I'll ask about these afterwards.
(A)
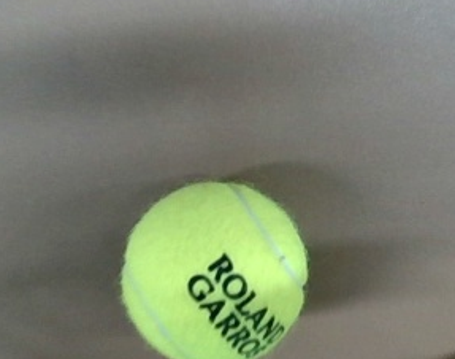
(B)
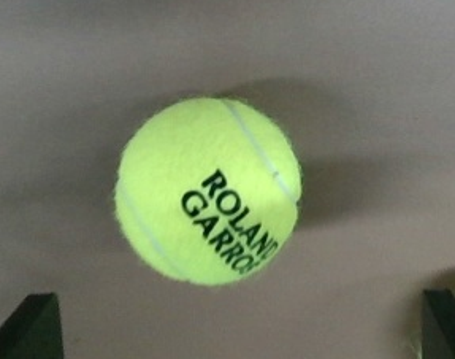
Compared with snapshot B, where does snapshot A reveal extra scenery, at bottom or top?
Top

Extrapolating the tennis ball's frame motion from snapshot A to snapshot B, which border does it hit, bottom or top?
Top

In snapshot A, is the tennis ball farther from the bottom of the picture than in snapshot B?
No

